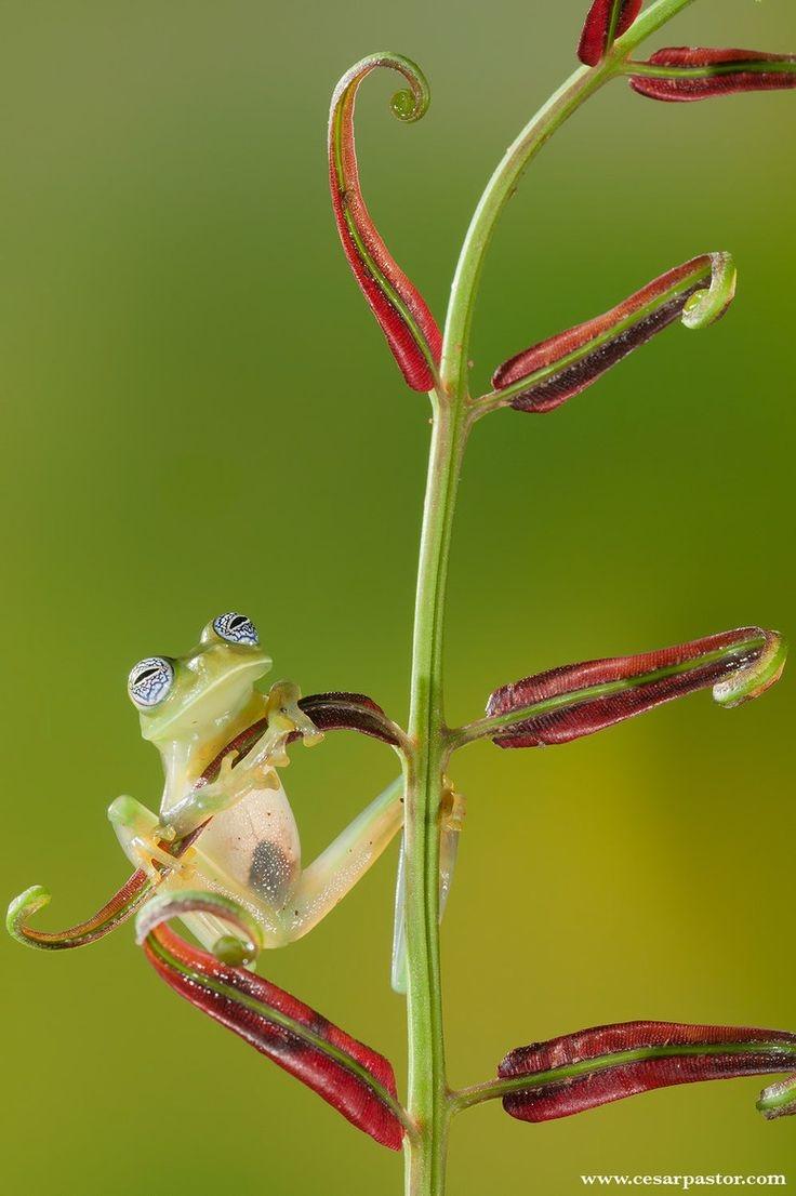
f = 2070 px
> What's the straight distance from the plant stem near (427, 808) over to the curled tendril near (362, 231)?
4.8 cm
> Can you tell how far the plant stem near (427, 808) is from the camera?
17.3 cm
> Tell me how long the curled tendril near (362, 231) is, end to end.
2.7 cm
